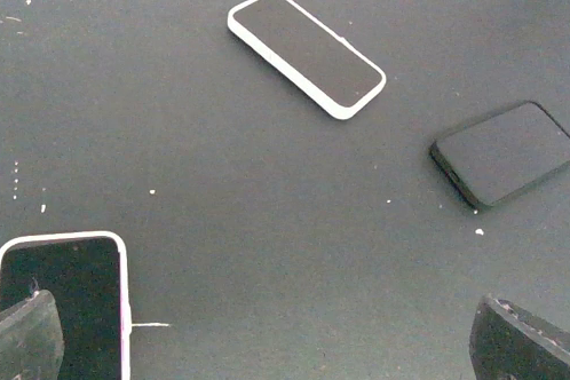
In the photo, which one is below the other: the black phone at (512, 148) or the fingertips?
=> the fingertips
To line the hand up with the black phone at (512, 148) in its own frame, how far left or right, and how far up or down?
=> 0.226 meters right / 0.091 meters down
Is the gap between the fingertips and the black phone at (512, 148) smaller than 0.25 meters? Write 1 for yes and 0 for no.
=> 0
